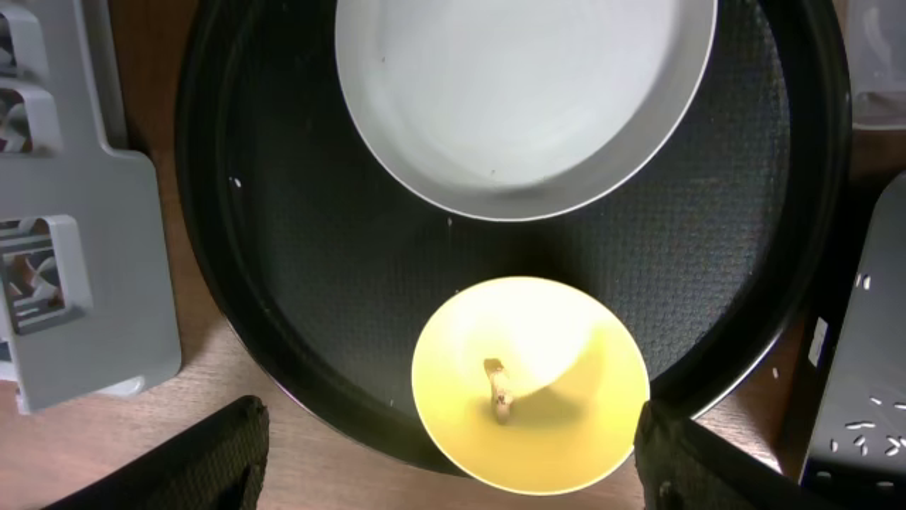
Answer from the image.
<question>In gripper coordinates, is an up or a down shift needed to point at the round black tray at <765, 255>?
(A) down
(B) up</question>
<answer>(A) down</answer>
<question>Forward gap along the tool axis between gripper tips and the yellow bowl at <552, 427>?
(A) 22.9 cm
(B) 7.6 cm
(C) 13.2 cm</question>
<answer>(C) 13.2 cm</answer>
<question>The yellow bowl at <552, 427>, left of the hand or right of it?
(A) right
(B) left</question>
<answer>(A) right</answer>
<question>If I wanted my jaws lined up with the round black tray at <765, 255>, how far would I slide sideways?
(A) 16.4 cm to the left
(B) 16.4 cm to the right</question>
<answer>(B) 16.4 cm to the right</answer>
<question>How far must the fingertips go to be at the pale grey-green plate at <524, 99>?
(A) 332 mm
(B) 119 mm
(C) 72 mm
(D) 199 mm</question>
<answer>(D) 199 mm</answer>
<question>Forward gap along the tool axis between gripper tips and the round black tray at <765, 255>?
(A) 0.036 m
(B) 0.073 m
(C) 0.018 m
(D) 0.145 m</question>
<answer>(D) 0.145 m</answer>
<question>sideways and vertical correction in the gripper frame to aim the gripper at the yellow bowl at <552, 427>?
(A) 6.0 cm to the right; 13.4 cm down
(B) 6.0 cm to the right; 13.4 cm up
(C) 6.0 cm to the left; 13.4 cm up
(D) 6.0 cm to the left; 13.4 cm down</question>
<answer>(A) 6.0 cm to the right; 13.4 cm down</answer>
